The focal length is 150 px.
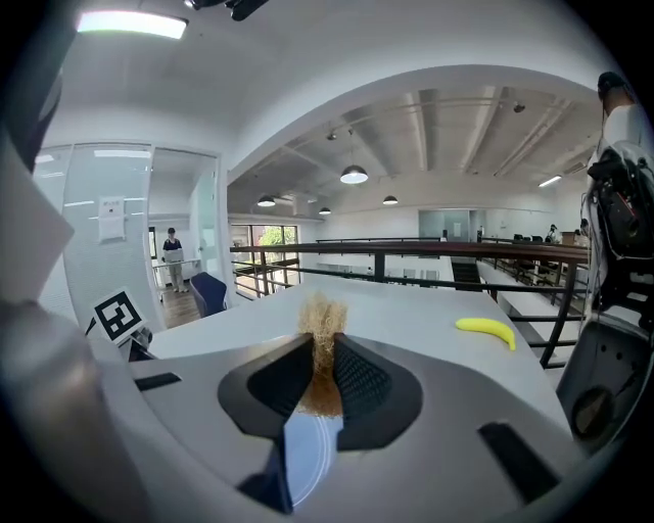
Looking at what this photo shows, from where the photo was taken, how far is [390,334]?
16.22 inches

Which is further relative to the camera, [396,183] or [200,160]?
[396,183]

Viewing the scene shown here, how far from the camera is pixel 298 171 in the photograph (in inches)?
205.33

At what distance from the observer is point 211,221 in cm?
211.0

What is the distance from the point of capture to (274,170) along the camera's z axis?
489.9 cm

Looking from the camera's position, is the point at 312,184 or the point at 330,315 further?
the point at 312,184

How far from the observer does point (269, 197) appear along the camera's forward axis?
14.870ft

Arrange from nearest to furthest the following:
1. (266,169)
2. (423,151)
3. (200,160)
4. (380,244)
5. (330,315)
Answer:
1. (330,315)
2. (380,244)
3. (200,160)
4. (423,151)
5. (266,169)

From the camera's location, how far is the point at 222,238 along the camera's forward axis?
2.10 metres

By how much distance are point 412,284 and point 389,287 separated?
0.20 m

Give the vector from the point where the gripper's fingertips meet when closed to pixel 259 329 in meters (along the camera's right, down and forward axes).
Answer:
(-0.215, 0.179, 0.358)

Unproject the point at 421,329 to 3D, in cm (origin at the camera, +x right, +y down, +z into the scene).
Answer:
(29.5, 21.7, 41.1)

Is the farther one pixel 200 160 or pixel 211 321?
pixel 200 160

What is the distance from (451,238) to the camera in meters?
5.24

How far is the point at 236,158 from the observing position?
1.91 m

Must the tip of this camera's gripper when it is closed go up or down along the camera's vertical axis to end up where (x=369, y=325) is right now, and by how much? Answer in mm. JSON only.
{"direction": "down", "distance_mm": 163}

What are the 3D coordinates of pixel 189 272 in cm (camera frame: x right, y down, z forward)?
(-411.3, 38.3, 376.6)

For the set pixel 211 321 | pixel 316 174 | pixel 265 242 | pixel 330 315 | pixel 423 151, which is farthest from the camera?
pixel 265 242

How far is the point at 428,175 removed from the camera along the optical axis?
504.9 cm

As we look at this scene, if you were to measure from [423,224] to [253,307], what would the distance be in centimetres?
701.9

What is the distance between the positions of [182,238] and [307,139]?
4.14 metres

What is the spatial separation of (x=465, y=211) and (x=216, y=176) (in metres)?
7.73

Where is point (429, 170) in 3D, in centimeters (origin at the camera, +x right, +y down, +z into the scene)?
(405.8, -351.5, 490.8)

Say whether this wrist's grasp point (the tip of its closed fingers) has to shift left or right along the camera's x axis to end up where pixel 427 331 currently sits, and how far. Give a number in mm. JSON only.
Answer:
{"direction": "right", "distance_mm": 314}

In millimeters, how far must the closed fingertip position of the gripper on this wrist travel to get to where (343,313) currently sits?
25

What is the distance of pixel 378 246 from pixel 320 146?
4.27 metres

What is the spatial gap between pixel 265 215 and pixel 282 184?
151.1 centimetres
